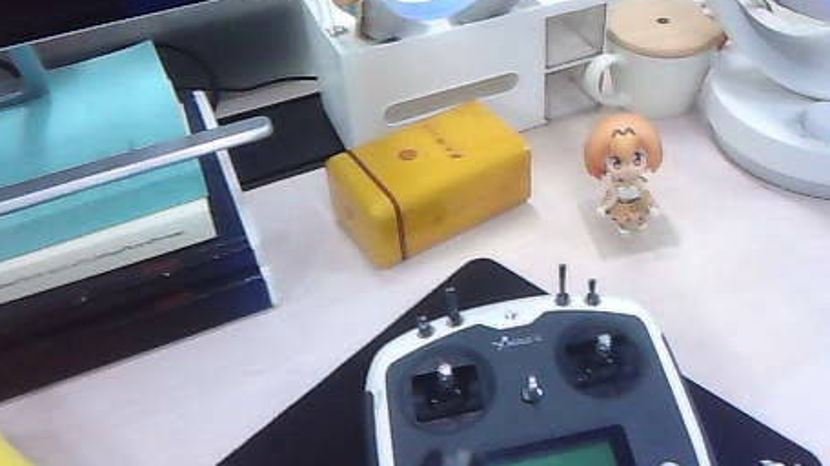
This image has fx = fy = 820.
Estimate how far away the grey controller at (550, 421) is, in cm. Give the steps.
True span ≈ 17.3 cm
Edges: (369, 436), (693, 410)
Span in pixels = √((693 − 369)² + (436 − 410)²) = 325 px
Distance = focal length × true span ÷ span in pixels = 820 × 17.3 ÷ 325 = 43.6 cm
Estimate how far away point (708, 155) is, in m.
0.71
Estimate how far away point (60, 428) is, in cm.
49.9
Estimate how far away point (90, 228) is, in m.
0.53
